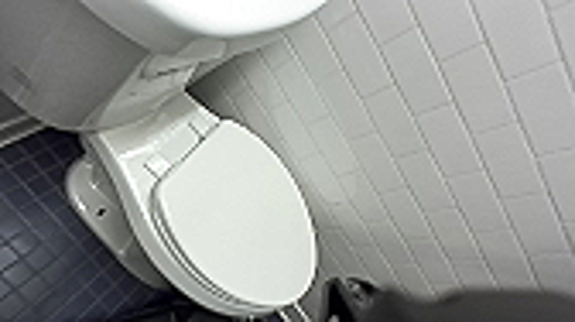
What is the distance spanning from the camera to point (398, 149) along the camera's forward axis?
65.4cm

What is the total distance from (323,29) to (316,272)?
2.469ft

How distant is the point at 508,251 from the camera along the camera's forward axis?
0.650 m

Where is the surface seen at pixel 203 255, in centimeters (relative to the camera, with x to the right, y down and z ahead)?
(-15.8, 17.0, 60.7)

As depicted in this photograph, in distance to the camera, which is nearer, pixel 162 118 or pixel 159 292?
pixel 162 118

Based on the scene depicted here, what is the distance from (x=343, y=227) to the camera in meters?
0.856

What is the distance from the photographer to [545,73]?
1.553ft

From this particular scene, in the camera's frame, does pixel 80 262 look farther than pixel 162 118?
Yes

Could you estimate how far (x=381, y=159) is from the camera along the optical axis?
0.686 metres

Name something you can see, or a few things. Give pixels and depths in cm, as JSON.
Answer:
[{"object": "closed lid", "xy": [234, 214], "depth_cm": 68.4}]

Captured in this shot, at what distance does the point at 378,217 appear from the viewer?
2.552 ft

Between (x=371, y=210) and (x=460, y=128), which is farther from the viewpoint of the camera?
(x=371, y=210)

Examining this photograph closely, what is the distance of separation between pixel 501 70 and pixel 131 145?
2.149 feet

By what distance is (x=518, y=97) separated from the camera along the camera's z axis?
1.658 ft

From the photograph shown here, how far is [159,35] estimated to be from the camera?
0.818 ft

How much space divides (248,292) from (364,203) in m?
0.352

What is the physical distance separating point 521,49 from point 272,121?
51.1cm

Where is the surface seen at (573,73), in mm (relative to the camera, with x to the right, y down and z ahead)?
(436, -144, 459)
